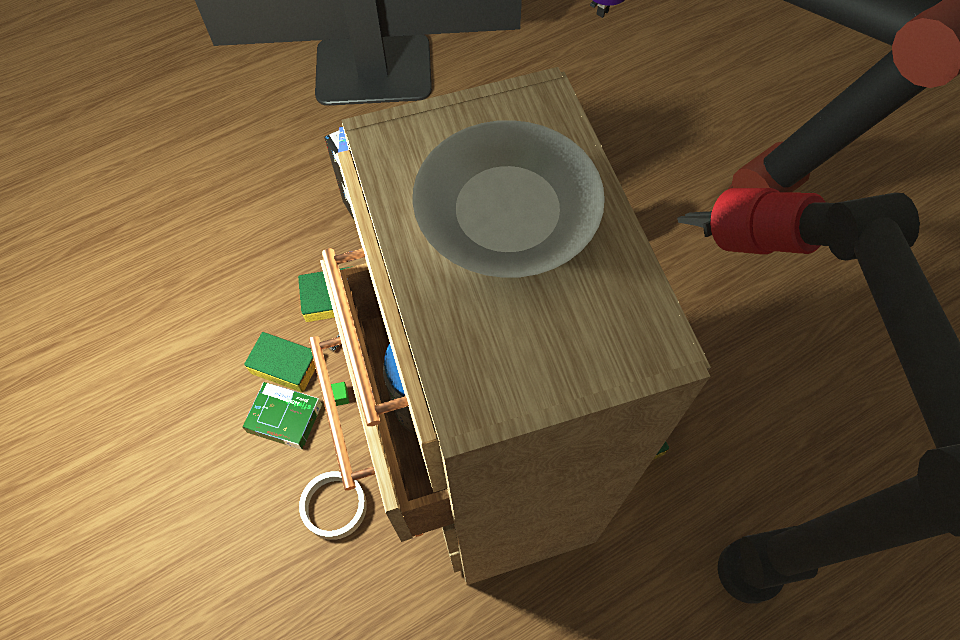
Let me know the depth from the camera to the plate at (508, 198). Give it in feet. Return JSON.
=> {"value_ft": 1.9}
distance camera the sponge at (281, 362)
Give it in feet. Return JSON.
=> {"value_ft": 3.8}
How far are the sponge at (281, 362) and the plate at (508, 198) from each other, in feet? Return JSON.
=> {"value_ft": 2.2}
